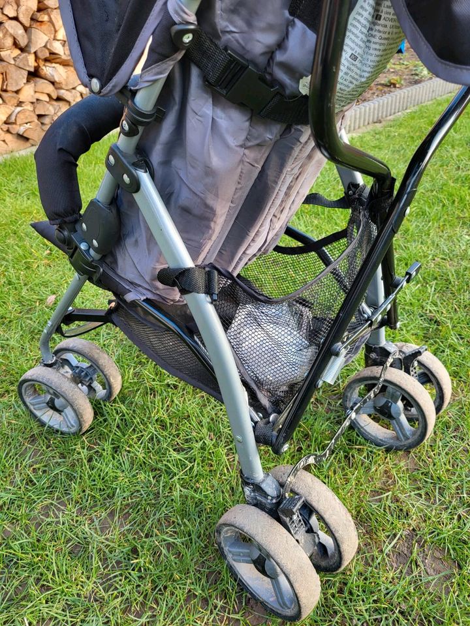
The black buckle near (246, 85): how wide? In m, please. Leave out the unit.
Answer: 0.041
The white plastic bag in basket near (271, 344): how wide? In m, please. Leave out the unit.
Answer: 0.116
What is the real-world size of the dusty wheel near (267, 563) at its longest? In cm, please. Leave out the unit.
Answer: 16.1
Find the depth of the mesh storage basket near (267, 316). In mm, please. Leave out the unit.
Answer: 1081
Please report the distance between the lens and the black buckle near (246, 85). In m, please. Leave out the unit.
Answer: 0.834
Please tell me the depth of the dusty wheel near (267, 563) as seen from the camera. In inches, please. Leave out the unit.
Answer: 41.0
